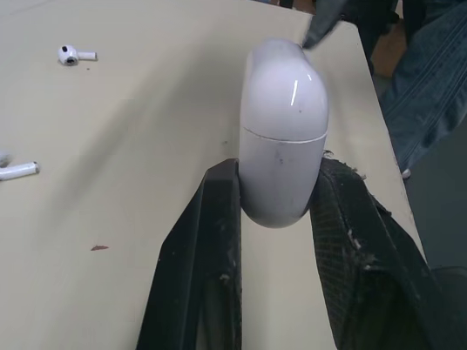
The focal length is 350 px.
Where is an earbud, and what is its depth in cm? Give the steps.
Location: (69, 57)
Edges: (58, 55), (97, 55)
Size in pixels = 97 - 58 = 39 px
Real size ~ 3.1 cm
Depth = focal length * real size / size in pixels = 350 * 3.1 / 39 = 27.8 cm
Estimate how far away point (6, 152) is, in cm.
19.3
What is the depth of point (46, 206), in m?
0.17
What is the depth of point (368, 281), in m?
0.06
